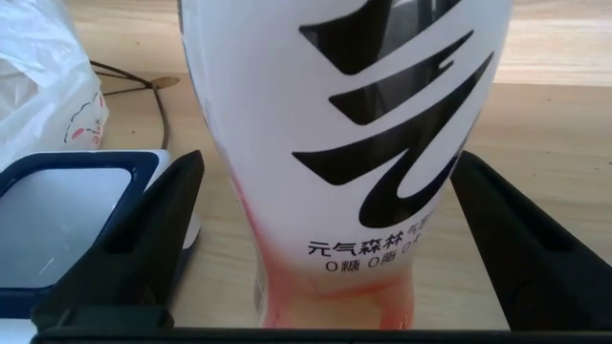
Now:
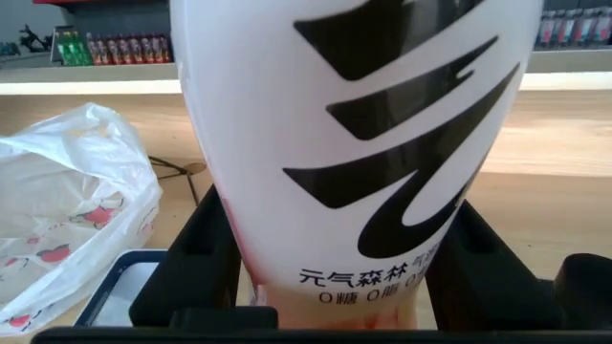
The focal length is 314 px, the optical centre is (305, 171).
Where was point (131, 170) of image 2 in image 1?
[51, 51]
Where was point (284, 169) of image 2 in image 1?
moved
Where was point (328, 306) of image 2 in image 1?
moved
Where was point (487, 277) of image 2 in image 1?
on the gripper
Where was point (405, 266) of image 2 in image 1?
on the gripper
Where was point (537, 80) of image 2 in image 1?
out of view
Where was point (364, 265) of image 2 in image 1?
moved
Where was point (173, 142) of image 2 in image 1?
[136, 50]
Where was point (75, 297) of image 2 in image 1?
out of view
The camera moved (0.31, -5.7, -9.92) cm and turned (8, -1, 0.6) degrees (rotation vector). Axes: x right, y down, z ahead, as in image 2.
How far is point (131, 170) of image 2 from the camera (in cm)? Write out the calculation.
In image 1: (51, 51)
Lens distortion: small
Without the rotation = (51, 51) rotated by (-8, 1, -0.6) degrees = (69, 103)
Parallax in y = 103 − 170 = -67 px
Pixels from centre = 103 − 171 = -68 px
Depth = (focal length × move down − pixels from centre × move ahead) ÷ parallax = (314 × (-5.7) − (-68) × (-9.92)) ÷ (-67) = (-1789.8 − 674.56) ÷ (-67) = -2464.36 ÷ (-67) = 36.8 cm
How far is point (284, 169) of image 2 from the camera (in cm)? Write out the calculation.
In image 1: it moved, so can't triangulate
Depth ≈ 5.7 cm
